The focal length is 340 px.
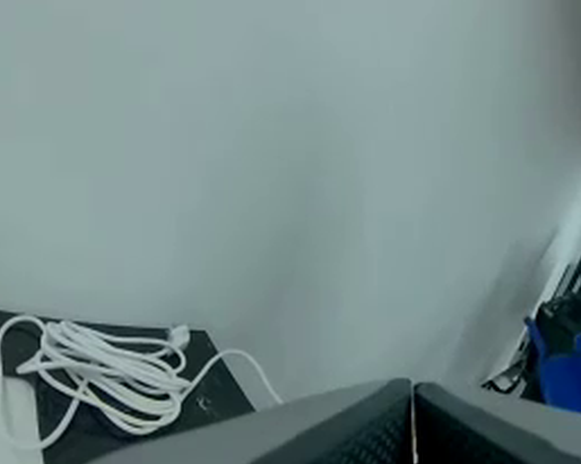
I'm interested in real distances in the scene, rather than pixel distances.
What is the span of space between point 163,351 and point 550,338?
2.08 meters

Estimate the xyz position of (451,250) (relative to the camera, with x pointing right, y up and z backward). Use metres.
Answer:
(0.803, -0.101, -1.603)

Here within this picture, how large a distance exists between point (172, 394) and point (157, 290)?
0.28m

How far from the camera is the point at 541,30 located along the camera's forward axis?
4.196 feet

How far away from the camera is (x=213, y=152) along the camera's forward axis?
0.79 metres

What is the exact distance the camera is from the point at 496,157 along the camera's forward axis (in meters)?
1.51

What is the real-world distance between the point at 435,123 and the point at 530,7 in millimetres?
887

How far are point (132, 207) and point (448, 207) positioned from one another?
124.9cm

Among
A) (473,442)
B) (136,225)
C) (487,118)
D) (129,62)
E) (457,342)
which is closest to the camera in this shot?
(473,442)

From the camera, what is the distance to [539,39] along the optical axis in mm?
1304

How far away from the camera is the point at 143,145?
0.70 m

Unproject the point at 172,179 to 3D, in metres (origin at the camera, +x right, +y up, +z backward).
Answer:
(-0.255, 0.108, -0.764)

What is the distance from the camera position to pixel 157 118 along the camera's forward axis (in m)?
0.69

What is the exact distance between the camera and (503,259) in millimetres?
2124

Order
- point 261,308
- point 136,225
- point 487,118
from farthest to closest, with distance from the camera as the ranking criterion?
1. point 487,118
2. point 261,308
3. point 136,225

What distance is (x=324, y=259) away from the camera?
3.672 ft

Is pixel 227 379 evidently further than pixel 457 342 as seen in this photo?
No

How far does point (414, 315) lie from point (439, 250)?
376 mm

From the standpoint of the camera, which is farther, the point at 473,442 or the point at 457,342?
the point at 457,342

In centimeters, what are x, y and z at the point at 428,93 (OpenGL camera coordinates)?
(45.7, 49.0, -106.6)

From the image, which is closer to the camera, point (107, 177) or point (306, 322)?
point (107, 177)

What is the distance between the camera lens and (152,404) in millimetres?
596
